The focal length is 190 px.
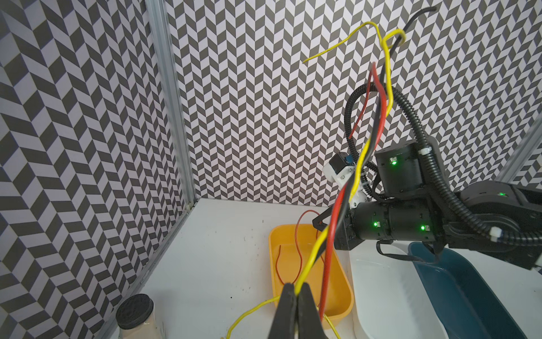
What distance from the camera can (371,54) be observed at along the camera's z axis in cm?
50.9

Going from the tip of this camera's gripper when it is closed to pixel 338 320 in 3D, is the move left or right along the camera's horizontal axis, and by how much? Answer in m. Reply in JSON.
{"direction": "right", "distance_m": 0.091}

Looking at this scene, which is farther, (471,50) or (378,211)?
(471,50)

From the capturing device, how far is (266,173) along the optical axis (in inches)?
27.01

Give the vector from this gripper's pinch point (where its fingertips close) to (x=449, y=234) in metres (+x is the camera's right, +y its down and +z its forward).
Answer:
(0.188, 0.002, 0.133)

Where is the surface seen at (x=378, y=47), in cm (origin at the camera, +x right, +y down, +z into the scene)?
(22.7, -34.5, 50.1)

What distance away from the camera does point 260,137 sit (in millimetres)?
618

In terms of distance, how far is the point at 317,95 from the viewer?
55.8cm

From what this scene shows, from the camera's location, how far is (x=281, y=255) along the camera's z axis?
0.529 metres

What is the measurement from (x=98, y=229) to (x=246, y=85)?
0.461 metres

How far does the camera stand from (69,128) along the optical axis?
1.003 feet

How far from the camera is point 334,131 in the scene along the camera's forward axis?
2.015ft

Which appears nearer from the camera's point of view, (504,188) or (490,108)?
(504,188)

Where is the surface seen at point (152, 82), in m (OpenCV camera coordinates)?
(-0.352, -0.243, 0.476)

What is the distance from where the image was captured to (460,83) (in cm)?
55.2

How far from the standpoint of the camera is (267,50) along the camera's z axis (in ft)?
1.642

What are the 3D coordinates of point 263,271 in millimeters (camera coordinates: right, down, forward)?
(-72, 202, 481)

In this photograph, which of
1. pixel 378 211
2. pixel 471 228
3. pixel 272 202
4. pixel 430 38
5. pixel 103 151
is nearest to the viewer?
pixel 471 228

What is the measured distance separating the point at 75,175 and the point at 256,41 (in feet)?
1.521

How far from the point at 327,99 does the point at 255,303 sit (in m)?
0.537

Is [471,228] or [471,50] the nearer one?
[471,228]

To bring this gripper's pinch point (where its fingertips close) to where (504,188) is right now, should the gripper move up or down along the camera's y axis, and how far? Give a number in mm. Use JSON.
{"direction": "up", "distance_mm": 51}

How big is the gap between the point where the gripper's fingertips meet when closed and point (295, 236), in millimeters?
494

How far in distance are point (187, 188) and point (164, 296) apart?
36.5 cm

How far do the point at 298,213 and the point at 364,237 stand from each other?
0.427 meters

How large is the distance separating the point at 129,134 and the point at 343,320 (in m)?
0.603

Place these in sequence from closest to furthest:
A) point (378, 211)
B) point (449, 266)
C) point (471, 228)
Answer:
point (471, 228)
point (378, 211)
point (449, 266)
